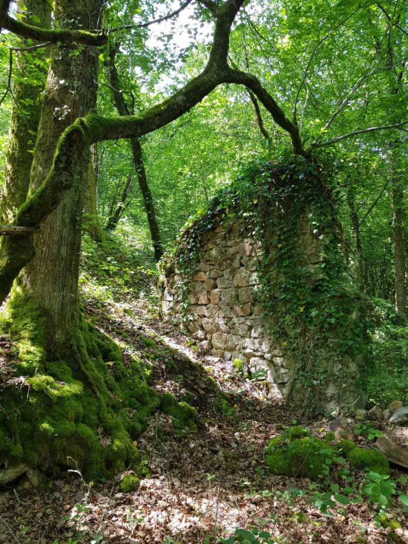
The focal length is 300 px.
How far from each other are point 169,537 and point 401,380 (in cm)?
535

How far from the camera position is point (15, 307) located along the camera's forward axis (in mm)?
2953

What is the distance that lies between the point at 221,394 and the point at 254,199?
3.36 metres

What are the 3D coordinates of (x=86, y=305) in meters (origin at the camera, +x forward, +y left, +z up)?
(4.79, 1.90, -0.54)

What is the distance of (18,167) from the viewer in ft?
14.4

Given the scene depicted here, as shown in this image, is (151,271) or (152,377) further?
(151,271)

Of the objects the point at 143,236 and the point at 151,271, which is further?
the point at 143,236

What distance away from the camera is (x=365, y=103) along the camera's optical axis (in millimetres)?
7398

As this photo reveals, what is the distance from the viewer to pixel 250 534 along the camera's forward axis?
1.83 metres

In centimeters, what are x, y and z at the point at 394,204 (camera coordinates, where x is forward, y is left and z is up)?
(909, -586, 208)

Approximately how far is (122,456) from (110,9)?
4749 mm

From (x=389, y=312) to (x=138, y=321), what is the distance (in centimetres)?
731

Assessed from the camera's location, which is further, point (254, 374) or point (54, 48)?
point (254, 374)

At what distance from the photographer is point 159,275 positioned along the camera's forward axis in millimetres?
7484

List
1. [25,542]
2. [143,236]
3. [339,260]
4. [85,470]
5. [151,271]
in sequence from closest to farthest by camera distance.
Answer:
[25,542]
[85,470]
[339,260]
[151,271]
[143,236]

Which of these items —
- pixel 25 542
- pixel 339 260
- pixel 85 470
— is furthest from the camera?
pixel 339 260

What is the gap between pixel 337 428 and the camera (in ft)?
12.4

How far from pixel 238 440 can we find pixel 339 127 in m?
7.91

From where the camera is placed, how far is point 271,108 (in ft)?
13.6

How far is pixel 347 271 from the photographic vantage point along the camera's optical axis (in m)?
4.79

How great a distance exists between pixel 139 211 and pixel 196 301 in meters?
8.13

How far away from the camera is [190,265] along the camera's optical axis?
6.39m

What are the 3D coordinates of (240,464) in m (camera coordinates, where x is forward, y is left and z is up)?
(3.35, -0.41, -2.19)
